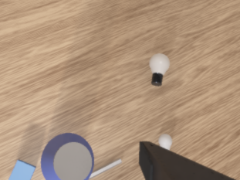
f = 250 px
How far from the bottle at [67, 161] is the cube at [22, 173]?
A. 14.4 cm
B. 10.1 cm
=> A.
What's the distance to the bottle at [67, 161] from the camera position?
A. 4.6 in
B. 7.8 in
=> B.
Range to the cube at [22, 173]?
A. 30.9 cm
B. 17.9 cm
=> A.
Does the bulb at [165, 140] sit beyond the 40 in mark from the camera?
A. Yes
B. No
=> B.
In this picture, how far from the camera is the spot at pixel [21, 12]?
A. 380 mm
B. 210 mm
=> A.
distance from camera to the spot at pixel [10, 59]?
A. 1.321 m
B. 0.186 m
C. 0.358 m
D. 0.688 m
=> C.
